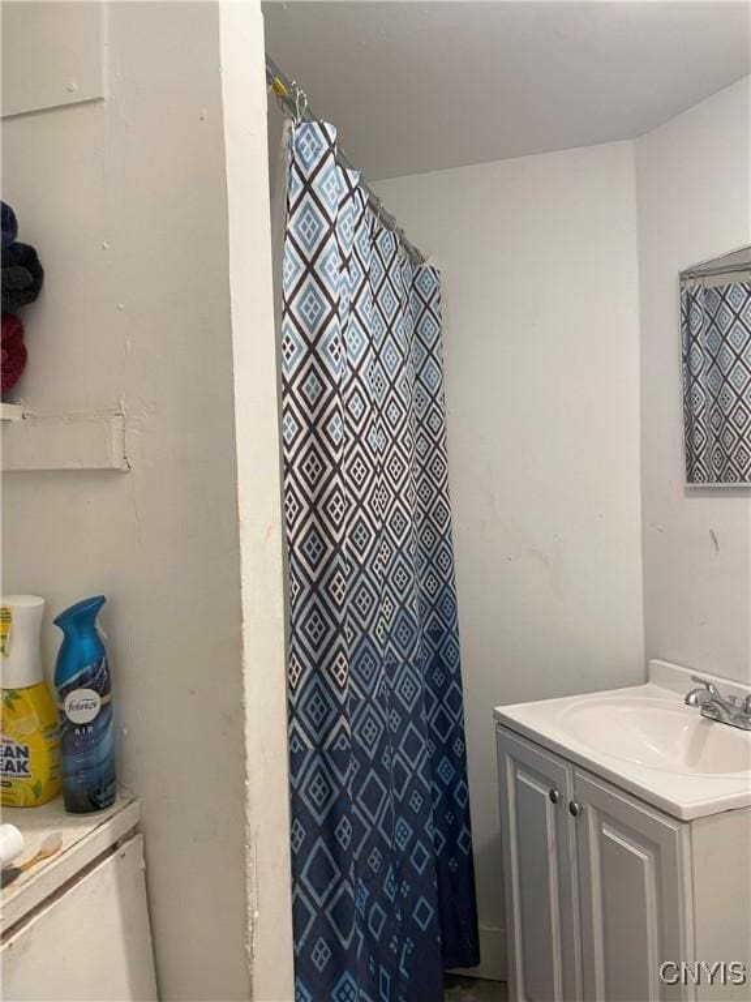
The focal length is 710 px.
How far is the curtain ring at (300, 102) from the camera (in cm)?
119.7
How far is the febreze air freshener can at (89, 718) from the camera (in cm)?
75.5
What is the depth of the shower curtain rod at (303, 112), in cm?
118.5
